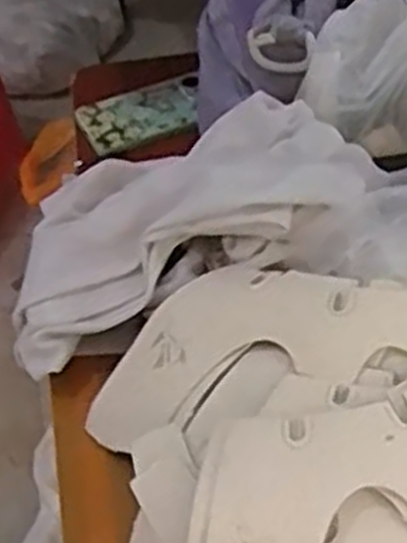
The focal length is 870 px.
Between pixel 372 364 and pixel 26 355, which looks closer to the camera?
pixel 372 364

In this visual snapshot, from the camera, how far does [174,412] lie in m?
0.350

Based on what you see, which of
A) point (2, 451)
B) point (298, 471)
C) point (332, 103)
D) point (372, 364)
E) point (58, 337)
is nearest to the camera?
point (298, 471)

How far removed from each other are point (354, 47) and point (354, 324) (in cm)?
22.7

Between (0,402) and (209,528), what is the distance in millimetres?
1014

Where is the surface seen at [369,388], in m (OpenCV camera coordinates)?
(0.063, 0.044, 0.329)

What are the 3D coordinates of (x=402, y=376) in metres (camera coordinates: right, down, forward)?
(0.075, 0.040, 0.328)

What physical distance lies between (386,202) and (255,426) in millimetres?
107

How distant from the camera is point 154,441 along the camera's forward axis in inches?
13.36

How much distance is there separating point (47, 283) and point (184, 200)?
0.072 meters

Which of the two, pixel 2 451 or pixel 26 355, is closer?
pixel 26 355

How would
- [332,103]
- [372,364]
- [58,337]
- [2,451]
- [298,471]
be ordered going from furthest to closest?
[2,451]
[332,103]
[58,337]
[372,364]
[298,471]

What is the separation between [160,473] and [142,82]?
641 millimetres

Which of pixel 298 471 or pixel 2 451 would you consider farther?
pixel 2 451

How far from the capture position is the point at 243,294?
0.366m

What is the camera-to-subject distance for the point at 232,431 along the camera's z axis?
1.051ft

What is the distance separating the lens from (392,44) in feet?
1.573

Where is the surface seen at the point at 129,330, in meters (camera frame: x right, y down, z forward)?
(-0.033, 0.026, 0.387)

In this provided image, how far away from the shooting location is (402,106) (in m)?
0.495

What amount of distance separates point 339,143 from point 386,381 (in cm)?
13.0

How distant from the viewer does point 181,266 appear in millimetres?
397

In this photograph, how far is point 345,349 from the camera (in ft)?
1.108

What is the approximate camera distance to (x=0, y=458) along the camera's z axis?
48.40 inches
